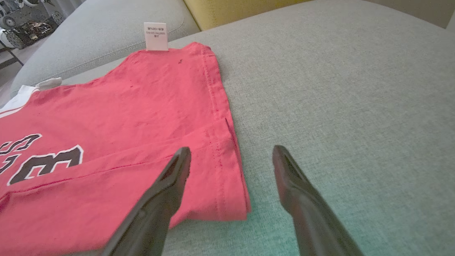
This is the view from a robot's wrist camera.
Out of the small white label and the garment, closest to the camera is the garment.
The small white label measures 0.026 m across.
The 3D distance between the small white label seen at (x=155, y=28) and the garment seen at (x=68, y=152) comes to 0.166 m.
